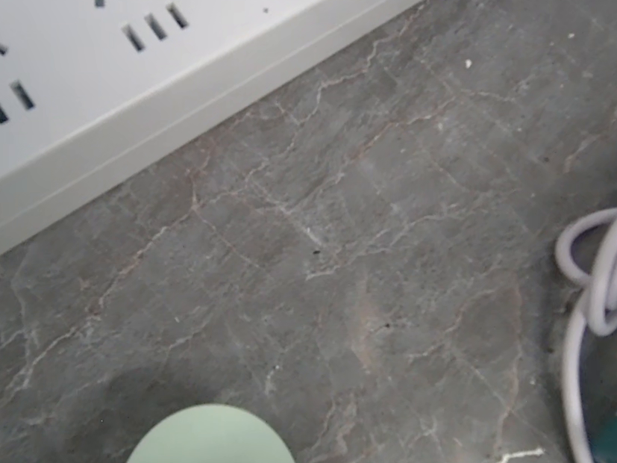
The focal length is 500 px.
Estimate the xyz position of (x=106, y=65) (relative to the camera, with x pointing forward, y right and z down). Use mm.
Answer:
(119, -49, -36)

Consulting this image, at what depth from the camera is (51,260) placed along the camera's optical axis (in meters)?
0.129

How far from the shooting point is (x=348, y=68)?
0.576 feet

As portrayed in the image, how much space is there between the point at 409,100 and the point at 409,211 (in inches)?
1.51

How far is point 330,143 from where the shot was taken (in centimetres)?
16.4

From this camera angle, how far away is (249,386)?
130mm

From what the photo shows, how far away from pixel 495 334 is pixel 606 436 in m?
0.037

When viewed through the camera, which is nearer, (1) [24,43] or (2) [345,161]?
(1) [24,43]

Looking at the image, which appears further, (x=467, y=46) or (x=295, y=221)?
(x=467, y=46)

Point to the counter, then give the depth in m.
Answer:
(324, 269), 0.148 m

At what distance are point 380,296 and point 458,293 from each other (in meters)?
0.025

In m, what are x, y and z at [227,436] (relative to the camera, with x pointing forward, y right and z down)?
(0.100, -0.017, 0.041)

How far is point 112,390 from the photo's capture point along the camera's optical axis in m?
0.121

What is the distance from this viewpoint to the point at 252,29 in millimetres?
133

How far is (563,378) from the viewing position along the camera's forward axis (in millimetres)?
146

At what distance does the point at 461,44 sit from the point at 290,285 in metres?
0.107

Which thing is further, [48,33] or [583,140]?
[583,140]

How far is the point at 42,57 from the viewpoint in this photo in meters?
0.116
